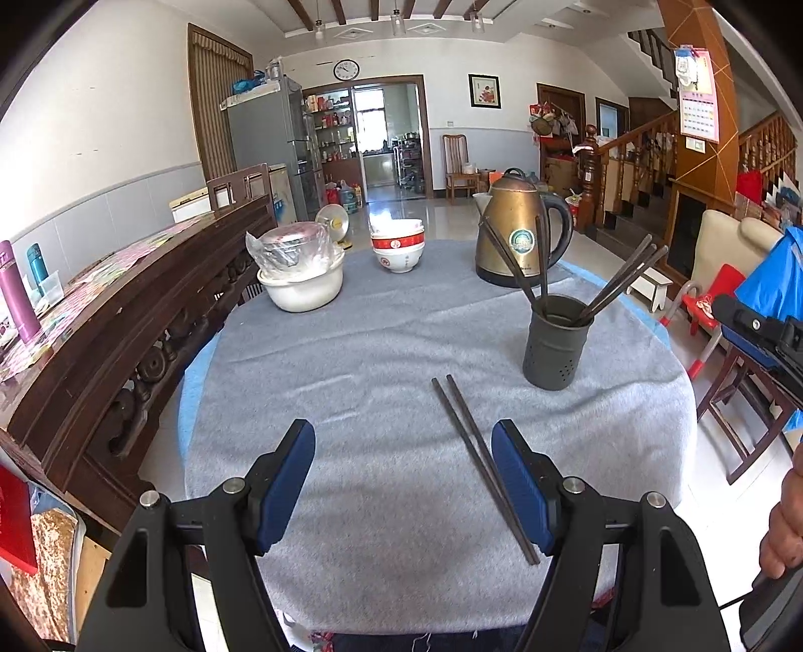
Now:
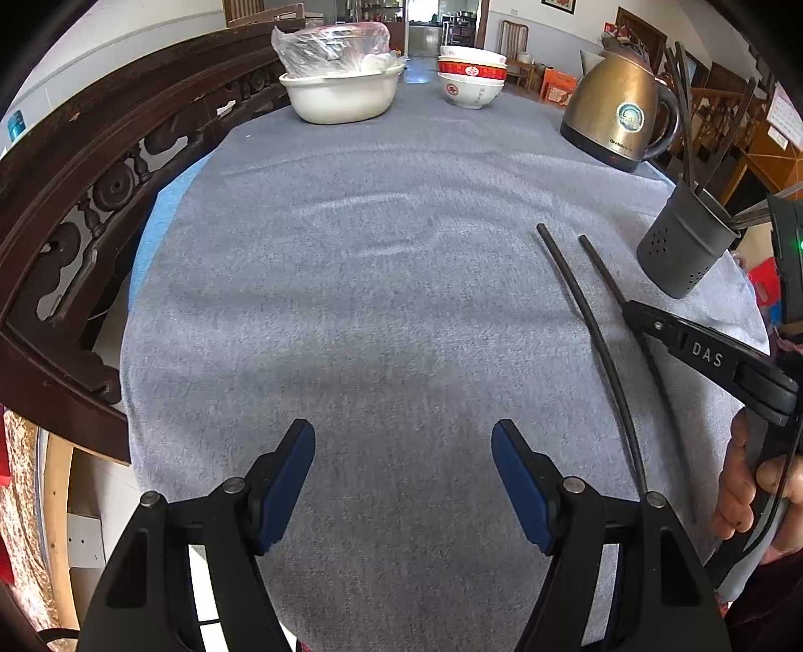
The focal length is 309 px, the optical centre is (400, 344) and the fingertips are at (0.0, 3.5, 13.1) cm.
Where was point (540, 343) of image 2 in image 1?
[429, 457]
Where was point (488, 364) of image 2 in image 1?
[397, 474]
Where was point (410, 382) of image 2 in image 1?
[354, 488]
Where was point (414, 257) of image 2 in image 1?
[355, 419]
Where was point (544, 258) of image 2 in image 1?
[438, 400]
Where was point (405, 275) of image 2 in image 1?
[350, 431]
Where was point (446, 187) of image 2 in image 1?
[377, 363]
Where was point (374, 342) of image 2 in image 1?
[334, 470]
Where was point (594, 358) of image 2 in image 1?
[470, 457]
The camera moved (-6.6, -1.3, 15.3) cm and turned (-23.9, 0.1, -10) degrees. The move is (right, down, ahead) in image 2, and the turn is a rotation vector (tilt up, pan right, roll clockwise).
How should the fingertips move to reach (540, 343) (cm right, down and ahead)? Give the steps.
Match in image 1: (429, 457)
Lens distortion: too large to triangulate
Depth by eye ~ 17.8 cm
Right of the camera ~ 8.7 cm
Down from the camera ~ -0.1 cm
Offset = (right, down, depth) - fingertips = (8.7, -0.1, 17.8) - (0.0, 3.5, 13.1) = (8.7, -3.6, 4.7) cm
Between the fingers? no
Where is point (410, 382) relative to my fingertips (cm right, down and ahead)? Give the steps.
Match in image 1: (354, 488)
Lens distortion: too large to triangulate
Depth by eye ~ 16.3 cm
Right of the camera = (x - centre x) * depth / focal length = (410 - 400) * 16.3 / 309 = 0.5 cm
Down from the camera = (y - centre y) * depth / focal length = (382 - 344) * 16.3 / 309 = 2.0 cm
Offset = (right, down, depth) - fingertips = (0.5, 2.0, 16.3) - (0.0, 3.5, 13.1) = (0.5, -1.5, 3.2) cm
Between the fingers? no
